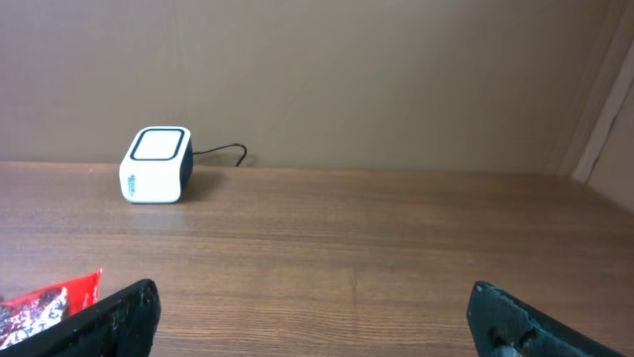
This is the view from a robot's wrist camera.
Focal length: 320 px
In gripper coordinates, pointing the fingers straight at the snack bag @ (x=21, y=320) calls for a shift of 23.3 cm to the left and 13.8 cm down.
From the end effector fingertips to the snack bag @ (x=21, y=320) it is 29.3 cm.
